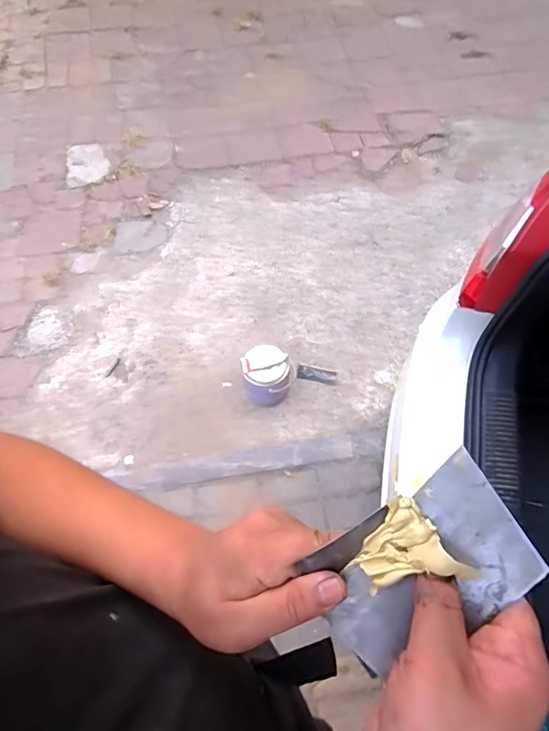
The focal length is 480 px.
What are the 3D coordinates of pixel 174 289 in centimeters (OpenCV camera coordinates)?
(-40.1, -30.4, 192.7)

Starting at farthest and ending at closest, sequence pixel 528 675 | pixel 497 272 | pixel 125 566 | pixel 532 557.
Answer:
pixel 497 272, pixel 125 566, pixel 532 557, pixel 528 675

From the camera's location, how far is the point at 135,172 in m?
2.26

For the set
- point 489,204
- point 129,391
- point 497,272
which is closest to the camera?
point 497,272

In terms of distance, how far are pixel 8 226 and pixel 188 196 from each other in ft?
2.60

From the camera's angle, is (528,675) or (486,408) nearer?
(528,675)

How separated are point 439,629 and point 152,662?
0.18m

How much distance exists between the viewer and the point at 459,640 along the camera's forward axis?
0.23 meters

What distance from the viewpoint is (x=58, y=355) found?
1.77 metres

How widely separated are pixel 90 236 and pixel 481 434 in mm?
1779

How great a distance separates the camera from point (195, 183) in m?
2.22

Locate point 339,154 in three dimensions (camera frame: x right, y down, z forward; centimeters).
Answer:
(30.3, -99.5, 229.1)

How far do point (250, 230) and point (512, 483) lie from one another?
60.22 inches

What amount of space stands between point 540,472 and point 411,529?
2.963ft

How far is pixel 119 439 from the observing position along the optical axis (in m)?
1.61

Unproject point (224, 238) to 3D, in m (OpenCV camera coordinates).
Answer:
(-0.215, -0.541, 2.056)

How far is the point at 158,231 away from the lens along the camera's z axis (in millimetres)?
2070

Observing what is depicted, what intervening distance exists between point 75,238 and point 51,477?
191.6cm

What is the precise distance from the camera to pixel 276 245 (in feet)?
6.62

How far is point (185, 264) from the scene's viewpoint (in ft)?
6.53

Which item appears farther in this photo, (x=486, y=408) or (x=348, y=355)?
(x=348, y=355)

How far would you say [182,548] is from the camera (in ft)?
1.05
